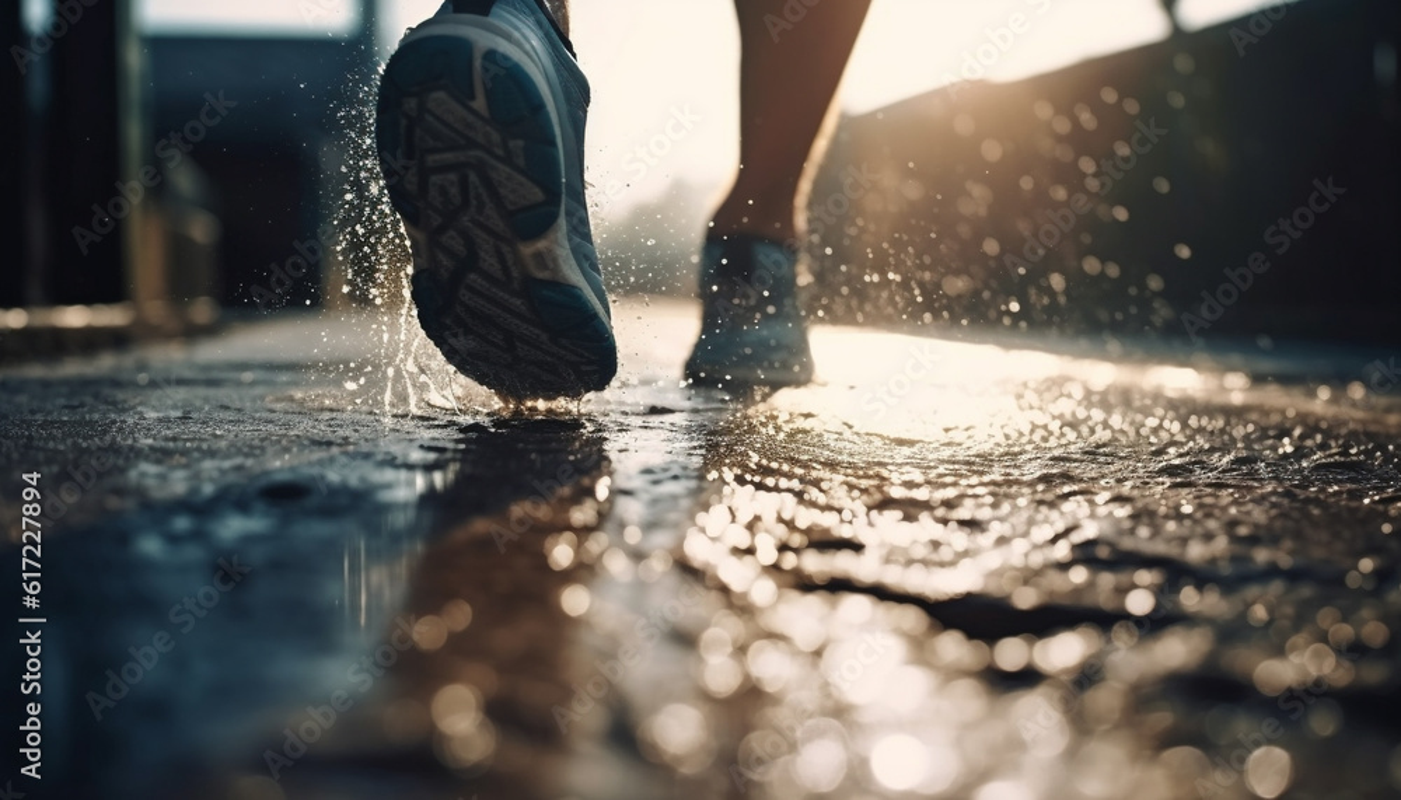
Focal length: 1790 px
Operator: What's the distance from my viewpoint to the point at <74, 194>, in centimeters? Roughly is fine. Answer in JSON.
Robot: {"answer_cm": 208}
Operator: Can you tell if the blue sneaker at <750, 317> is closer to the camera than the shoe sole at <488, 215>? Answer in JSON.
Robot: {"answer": false}
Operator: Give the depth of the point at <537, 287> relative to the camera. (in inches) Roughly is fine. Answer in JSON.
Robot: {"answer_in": 40}
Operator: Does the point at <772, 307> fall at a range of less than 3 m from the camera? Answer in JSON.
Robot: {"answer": true}
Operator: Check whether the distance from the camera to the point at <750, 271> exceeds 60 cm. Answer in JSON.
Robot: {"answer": true}
